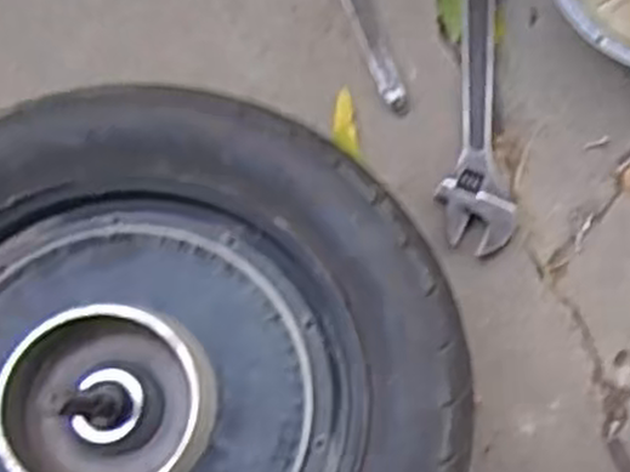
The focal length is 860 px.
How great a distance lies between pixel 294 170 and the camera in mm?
502

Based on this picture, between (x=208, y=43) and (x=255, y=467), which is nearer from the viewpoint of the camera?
(x=255, y=467)

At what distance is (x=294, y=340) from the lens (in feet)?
1.634

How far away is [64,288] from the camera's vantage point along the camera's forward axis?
51.4 cm

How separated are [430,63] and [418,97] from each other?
1.22 inches

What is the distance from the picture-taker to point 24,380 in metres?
0.482

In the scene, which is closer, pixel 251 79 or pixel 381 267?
pixel 381 267

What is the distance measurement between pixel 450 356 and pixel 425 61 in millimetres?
292

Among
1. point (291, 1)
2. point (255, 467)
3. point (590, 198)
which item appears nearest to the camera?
point (255, 467)

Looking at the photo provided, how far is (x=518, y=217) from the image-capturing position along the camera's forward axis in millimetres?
645

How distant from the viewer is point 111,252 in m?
0.518

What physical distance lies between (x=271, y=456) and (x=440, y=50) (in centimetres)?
36.3

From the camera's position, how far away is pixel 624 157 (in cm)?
64.5

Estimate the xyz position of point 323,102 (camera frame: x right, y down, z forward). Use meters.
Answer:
(0.009, -0.104, 0.689)

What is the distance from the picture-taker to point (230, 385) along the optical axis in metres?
0.487

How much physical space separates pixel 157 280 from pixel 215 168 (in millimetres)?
73

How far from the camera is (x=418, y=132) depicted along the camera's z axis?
668 millimetres

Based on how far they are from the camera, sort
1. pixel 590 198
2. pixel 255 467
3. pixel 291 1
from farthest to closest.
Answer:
1. pixel 291 1
2. pixel 590 198
3. pixel 255 467

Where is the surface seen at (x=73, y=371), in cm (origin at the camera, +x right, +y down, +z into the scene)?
(-12.6, 7.4, 49.0)

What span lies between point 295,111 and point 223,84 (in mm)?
61

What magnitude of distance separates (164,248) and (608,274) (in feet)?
1.082

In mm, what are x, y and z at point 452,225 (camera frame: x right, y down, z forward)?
(103, -8, 632)
